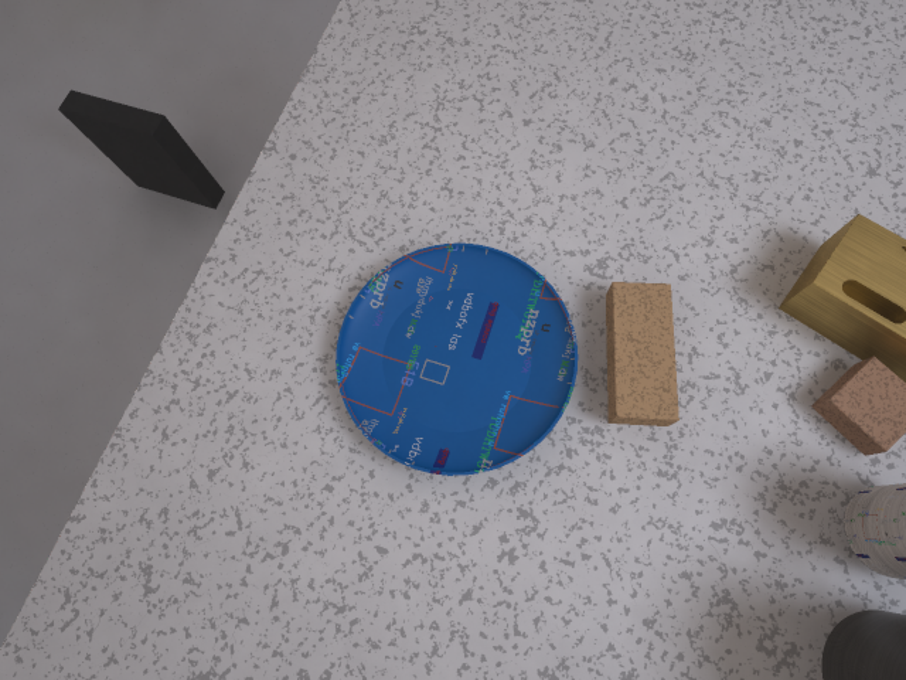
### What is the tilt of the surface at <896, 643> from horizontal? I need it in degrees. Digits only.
89

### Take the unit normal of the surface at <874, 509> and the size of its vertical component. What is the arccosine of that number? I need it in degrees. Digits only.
90

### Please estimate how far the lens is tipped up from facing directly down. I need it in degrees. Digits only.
19

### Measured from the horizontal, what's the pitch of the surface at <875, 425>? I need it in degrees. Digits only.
0

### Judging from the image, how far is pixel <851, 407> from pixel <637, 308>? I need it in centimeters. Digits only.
19.6

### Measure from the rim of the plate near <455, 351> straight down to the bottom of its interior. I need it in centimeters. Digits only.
1.9

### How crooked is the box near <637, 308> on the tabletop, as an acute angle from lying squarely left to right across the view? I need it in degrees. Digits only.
86

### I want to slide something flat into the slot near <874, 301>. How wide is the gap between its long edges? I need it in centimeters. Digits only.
1.7

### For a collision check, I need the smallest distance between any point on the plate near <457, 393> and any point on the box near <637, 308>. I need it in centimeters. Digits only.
3.0

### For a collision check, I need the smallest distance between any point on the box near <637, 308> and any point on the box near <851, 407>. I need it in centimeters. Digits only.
12.9

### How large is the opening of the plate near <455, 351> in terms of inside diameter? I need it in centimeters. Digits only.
22.2

